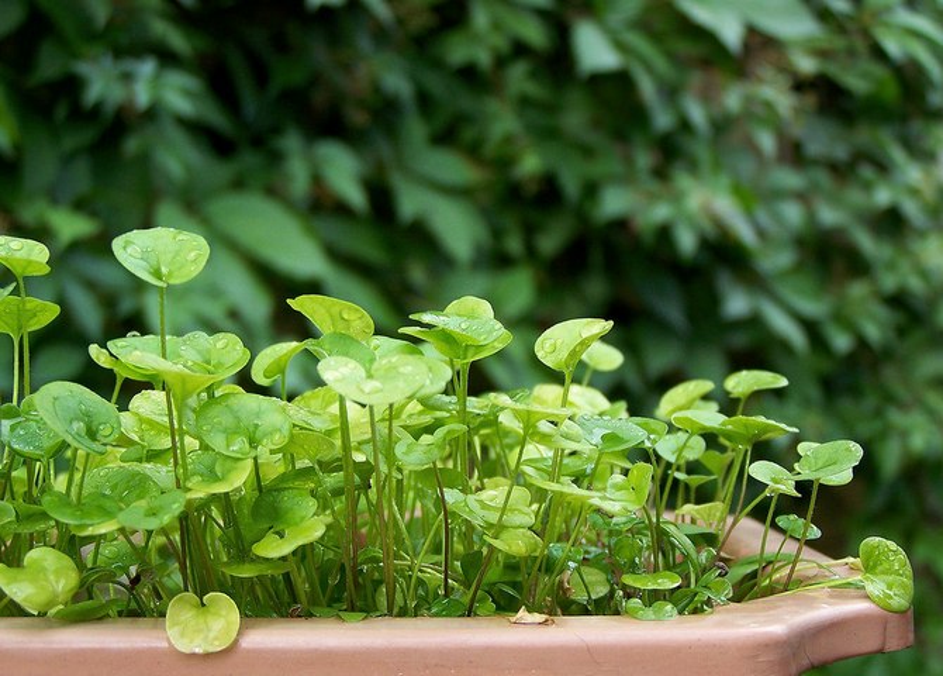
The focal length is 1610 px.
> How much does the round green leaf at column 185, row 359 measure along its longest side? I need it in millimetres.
Approx. 32 millimetres
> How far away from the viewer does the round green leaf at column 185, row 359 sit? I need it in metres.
Approx. 0.371 metres
